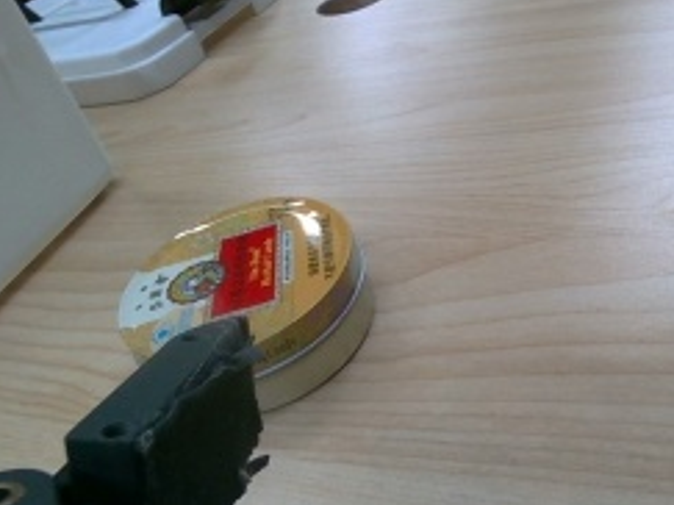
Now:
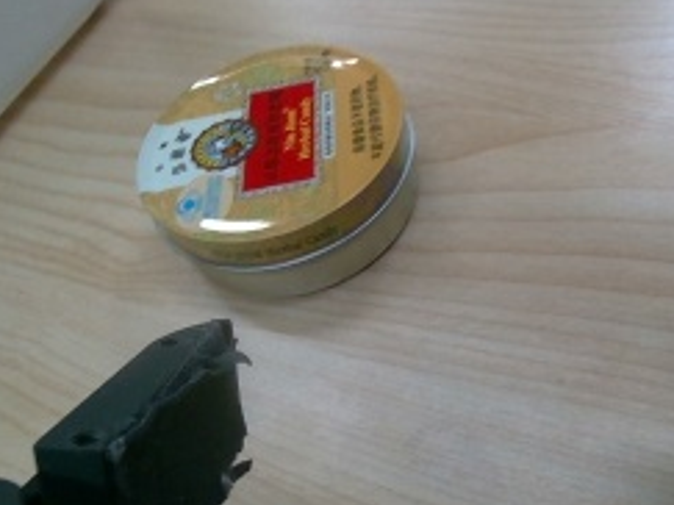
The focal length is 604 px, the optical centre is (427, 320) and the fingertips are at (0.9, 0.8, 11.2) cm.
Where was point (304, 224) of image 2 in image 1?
[264, 337]
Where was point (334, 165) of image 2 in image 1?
[292, 287]
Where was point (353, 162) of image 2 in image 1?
[308, 283]
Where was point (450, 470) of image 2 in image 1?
out of view
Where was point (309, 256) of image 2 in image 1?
[271, 369]
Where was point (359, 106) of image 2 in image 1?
[314, 239]
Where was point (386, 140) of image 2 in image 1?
[337, 262]
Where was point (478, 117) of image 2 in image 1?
[426, 244]
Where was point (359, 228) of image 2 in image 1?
[317, 340]
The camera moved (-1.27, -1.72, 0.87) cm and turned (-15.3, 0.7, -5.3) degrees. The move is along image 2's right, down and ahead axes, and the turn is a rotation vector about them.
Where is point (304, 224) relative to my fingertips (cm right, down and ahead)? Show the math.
Same point in image 1: (264, 337)
Lens distortion: small
Corrected for the turn = (264, 337) rotated by (15.3, -0.7, 5.3) degrees = (257, 157)
Parallax in y = 157 − 224 = -67 px
Pixels from centre = 157 − 320 = -163 px
Depth = (focal length × move down − pixels from centre × move ahead) ÷ parallax = (604 × (-1.72) − (-163) × 0.87) ÷ (-67) = (-1038.88 − (-141.81)) ÷ (-67) = -897.07 ÷ (-67) = 13.4 cm
Right of the camera = (x − centre x) × depth ÷ focal length = (304 − 427) × 13.4 ÷ 604 = -2.7 cm
Down from the camera = (y − centre y) × depth ÷ focal length = (224 − 320) × 13.4 ÷ 604 = -2.1 cm
From the fingertips = (right, down, depth) − fingertips = (-2.7, -2.1, 13.4) − (0.9, 0.8, 11.2) = (-3.6, -2.9, 2.2) cm
Between the fingers? no
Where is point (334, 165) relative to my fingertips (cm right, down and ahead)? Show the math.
Same point in image 1: (292, 287)
Lens distortion: small
Corrected for the turn = (292, 287) rotated by (15.3, -0.7, 5.3) degrees = (288, 105)
Parallax in y = 105 − 165 = -60 px
Pixels from centre = 105 − 320 = -215 px
Depth = (focal length × move down − pixels from centre × move ahead) ÷ parallax = (604 × (-1.72) − (-215) × 0.87) ÷ (-60) = (-1038.88 − (-187.05)) ÷ (-60) = -851.83 ÷ (-60) = 14.2 cm
Right of the camera = (x − centre x) × depth ÷ focal length = (334 − 427) × 14.2 ÷ 604 = -2.2 cm
Down from the camera = (y − centre y) × depth ÷ focal length = (165 − 320) × 14.2 ÷ 604 = -3.6 cm
From the fingertips = (right, down, depth) − fingertips = (-2.2, -3.6, 14.2) − (0.9, 0.8, 11.2) = (-3.1, -4.4, 3.0) cm
Between the fingers? no
